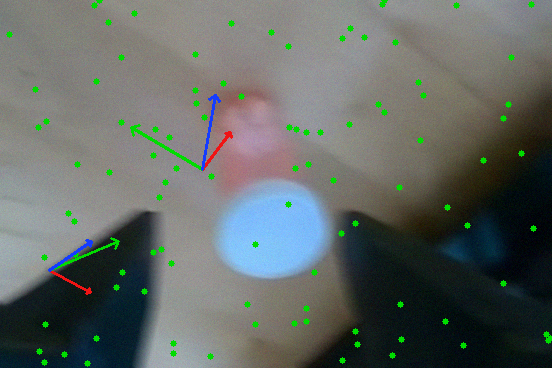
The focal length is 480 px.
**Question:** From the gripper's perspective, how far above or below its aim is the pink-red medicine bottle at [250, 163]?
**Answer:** 0.2 inches up

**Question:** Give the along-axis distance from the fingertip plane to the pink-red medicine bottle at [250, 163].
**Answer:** Around 1.0 inches

